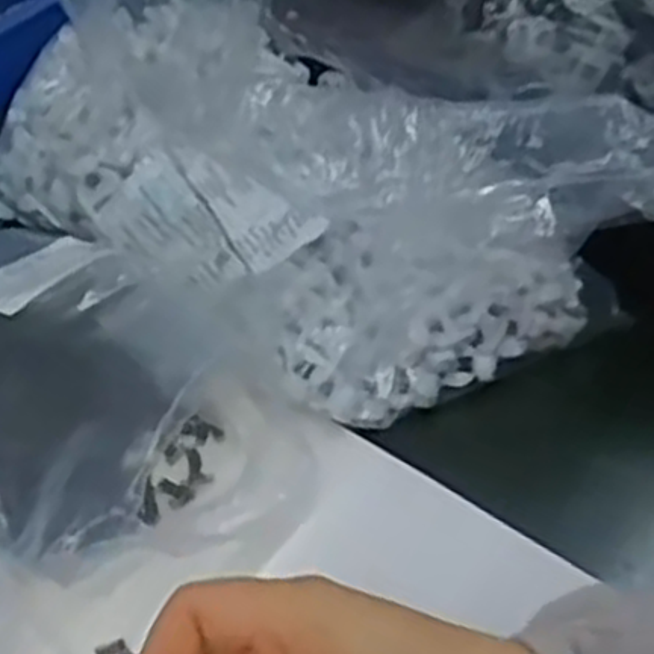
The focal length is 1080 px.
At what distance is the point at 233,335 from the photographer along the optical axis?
46.8cm

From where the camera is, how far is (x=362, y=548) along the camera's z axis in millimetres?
480

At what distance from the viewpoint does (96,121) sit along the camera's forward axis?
516 millimetres

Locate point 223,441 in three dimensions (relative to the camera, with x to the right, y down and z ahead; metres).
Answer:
(-0.045, 0.050, 0.467)

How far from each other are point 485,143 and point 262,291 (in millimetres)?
122

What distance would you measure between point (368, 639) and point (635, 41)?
34.8 centimetres

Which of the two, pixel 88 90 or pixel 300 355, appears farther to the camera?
pixel 88 90

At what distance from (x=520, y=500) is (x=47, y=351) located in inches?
8.23

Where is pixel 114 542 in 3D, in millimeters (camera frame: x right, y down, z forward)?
(-73, 74, 364)

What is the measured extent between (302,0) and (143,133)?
14.0 cm

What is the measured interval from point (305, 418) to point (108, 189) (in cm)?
14.1

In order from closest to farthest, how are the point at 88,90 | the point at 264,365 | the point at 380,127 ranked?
the point at 380,127
the point at 264,365
the point at 88,90

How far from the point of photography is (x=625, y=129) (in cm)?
42.3

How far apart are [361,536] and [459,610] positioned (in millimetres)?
53

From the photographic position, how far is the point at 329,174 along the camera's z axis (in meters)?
0.431

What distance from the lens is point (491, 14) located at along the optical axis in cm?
56.0

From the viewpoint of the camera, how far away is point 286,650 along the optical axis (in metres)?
0.314

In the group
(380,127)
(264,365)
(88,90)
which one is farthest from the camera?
(88,90)

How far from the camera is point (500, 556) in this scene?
0.461 metres

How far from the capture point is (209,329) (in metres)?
0.466

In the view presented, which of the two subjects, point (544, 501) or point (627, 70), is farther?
point (627, 70)

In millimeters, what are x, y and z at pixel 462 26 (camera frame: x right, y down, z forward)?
(73, -162, 592)
